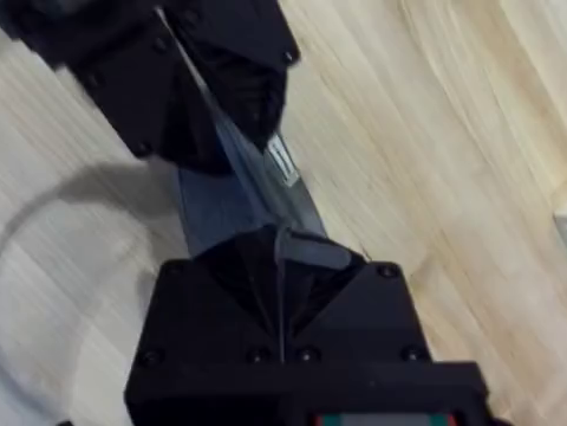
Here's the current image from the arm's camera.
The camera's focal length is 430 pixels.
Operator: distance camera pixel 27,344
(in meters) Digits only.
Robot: 0.273
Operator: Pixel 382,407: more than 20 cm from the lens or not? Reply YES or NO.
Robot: NO
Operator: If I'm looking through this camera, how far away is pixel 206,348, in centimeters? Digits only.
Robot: 13.1
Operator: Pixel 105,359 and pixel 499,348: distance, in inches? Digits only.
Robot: 12.9
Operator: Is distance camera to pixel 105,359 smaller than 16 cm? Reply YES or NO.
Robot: NO
